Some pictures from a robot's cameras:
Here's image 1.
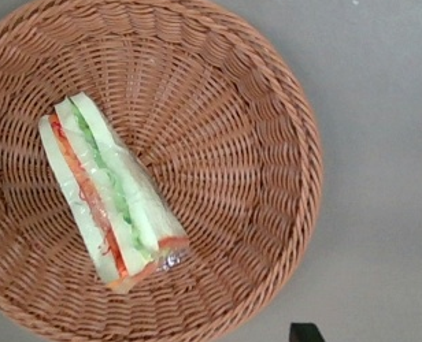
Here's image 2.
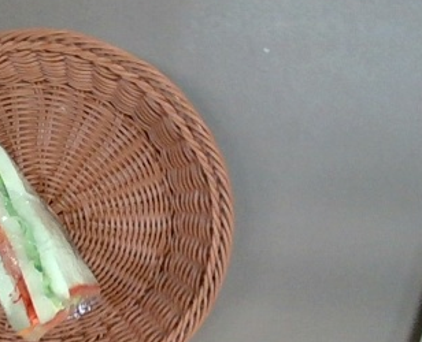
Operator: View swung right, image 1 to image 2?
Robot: yes
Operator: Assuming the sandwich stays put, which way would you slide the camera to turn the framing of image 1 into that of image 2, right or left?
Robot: right
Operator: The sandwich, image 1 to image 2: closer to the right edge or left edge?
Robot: left edge
